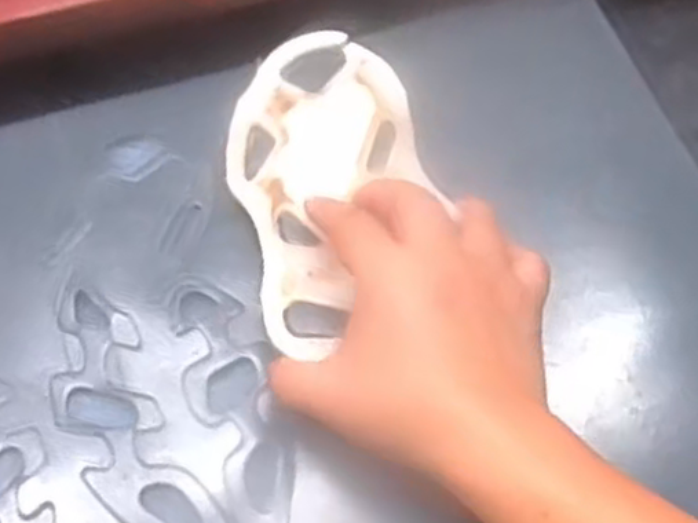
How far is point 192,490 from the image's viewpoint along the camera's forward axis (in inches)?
16.91

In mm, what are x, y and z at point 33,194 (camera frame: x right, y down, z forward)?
(-162, -34, 501)

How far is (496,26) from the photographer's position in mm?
555

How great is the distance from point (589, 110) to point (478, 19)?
3.37 inches

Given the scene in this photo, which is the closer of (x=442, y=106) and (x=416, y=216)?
(x=416, y=216)

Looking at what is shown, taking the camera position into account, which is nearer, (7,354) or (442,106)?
(7,354)

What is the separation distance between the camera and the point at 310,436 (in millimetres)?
437

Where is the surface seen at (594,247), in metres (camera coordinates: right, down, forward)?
(0.120, -0.007, 0.487)

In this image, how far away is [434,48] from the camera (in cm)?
54.5

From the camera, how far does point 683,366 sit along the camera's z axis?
458 millimetres

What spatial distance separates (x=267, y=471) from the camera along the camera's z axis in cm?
43.2

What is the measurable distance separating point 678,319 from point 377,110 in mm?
177

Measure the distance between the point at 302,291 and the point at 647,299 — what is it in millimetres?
165

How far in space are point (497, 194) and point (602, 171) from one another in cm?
5.7

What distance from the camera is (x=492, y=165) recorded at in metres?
0.507

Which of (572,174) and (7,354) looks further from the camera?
(572,174)

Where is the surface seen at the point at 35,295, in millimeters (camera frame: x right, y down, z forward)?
(-152, 16, 473)

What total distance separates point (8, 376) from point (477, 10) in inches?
12.76

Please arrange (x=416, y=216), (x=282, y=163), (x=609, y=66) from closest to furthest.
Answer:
1. (x=416, y=216)
2. (x=282, y=163)
3. (x=609, y=66)

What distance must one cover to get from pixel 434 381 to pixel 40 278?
0.697 feet

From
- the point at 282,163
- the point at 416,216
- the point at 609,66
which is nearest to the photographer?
the point at 416,216

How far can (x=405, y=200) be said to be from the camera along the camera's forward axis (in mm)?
428

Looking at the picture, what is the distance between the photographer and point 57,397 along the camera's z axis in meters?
0.449
